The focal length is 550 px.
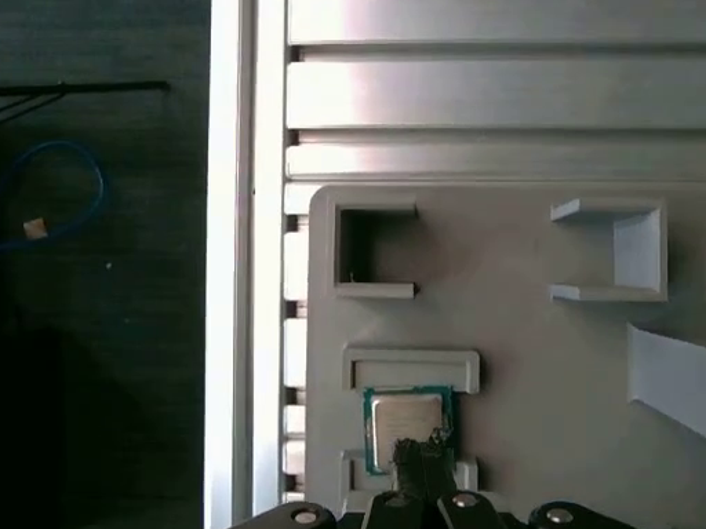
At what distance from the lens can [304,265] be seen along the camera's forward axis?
0.26m

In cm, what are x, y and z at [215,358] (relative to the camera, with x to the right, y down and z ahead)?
(-6.4, 4.4, 26.1)

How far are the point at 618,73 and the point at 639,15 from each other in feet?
0.10

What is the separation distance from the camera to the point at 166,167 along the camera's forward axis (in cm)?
115.9

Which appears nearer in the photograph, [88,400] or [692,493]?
[692,493]

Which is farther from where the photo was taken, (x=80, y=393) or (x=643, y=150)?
(x=80, y=393)

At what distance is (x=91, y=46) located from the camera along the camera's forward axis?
1189 millimetres

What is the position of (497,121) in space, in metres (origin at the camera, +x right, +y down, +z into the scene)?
(0.066, -0.066, 0.246)

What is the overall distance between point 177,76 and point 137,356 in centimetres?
59.2

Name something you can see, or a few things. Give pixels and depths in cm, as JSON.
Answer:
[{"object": "grey fixture", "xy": [539, 378], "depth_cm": 23.7}, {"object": "cpu", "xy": [408, 419], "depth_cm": 23.0}]

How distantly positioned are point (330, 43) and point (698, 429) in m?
0.22

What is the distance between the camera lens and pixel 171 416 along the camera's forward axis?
1153mm

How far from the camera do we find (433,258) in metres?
0.24

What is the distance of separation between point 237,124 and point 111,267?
1021 mm

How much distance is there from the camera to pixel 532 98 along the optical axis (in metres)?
0.24

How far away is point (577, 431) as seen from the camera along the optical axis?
236mm

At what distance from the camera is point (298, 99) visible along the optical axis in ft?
0.84
